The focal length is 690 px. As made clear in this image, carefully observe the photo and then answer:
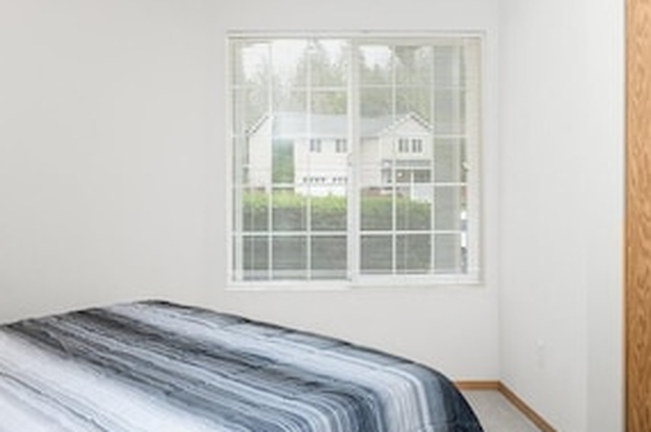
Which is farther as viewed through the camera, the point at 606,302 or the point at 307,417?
the point at 606,302

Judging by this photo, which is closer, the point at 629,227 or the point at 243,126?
the point at 629,227

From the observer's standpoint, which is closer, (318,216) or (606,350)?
(606,350)

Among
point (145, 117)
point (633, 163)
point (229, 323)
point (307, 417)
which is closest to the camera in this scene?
point (307, 417)

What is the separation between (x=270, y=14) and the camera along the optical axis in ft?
13.7

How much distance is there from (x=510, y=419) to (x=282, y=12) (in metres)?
2.71

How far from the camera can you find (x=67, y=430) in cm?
157

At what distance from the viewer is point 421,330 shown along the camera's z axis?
4.36m

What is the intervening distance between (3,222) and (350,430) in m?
2.30

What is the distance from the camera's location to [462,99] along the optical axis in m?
4.40

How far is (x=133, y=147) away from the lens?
3.82 metres

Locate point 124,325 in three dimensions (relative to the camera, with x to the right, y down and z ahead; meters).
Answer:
(-0.77, 0.42, 2.60)

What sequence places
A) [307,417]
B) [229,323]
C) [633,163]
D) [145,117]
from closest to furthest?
[307,417] → [229,323] → [633,163] → [145,117]

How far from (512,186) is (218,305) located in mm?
1912

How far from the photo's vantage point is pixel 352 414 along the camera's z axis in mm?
1766

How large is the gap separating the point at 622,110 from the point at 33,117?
9.22 feet

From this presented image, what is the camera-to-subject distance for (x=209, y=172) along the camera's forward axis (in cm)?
418

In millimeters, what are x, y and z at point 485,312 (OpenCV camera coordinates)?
(986, 591, 4397)

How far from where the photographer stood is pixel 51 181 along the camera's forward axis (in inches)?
136

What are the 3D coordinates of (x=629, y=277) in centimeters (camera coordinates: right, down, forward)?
(134, 27, 316)

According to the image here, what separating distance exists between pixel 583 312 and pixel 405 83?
5.85 ft

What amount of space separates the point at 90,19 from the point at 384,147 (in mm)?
1921

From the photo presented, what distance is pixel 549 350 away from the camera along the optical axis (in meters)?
3.71
